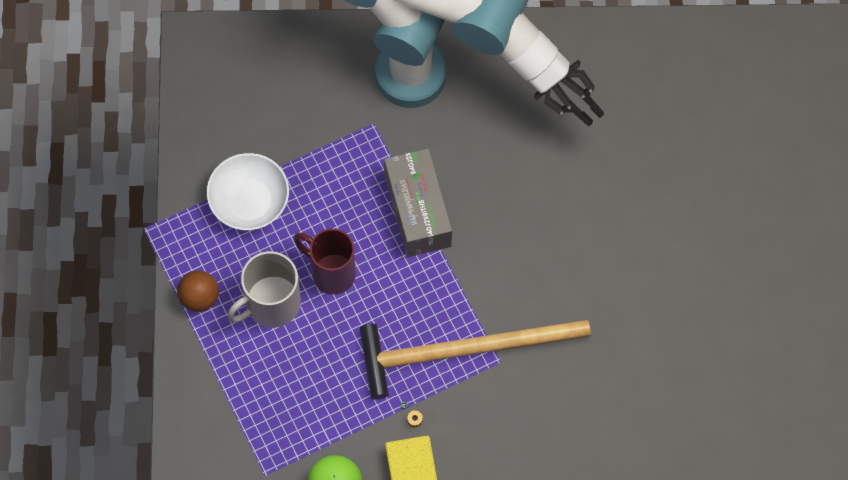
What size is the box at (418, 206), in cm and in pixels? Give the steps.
Actual size ~ 15.2 cm
Endpoints: (404, 154), (431, 251)
Size in the image = sqrt((431 - 404)**2 + (251 - 154)**2) = 101 px
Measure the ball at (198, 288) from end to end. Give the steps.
Actual size ~ 6.1 cm
Endpoints: (198, 270), (198, 311)
Size in the image = 311 - 270 = 41 px
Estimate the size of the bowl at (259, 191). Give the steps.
Actual size ~ 12.2 cm
Endpoints: (207, 191), (288, 191)
Size in the image = 288 - 207 = 81 px
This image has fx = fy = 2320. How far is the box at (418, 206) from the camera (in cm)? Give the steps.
Depth = focal length * actual size / size in the image = 2320 * 15.2 / 101 = 349.1 cm
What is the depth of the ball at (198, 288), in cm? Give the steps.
Depth = focal length * actual size / size in the image = 2320 * 6.1 / 41 = 345.2 cm
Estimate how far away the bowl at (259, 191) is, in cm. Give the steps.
Depth = focal length * actual size / size in the image = 2320 * 12.2 / 81 = 349.4 cm
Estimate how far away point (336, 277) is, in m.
3.41
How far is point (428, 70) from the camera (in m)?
3.54
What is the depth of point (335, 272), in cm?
338.7
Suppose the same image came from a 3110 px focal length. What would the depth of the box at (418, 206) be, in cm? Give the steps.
Depth = focal length * actual size / size in the image = 3110 * 15.2 / 101 = 468.0 cm
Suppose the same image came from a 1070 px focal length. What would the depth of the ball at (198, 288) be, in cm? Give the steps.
Depth = focal length * actual size / size in the image = 1070 * 6.1 / 41 = 159.2 cm
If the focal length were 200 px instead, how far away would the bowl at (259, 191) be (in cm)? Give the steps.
Depth = focal length * actual size / size in the image = 200 * 12.2 / 81 = 30.1 cm
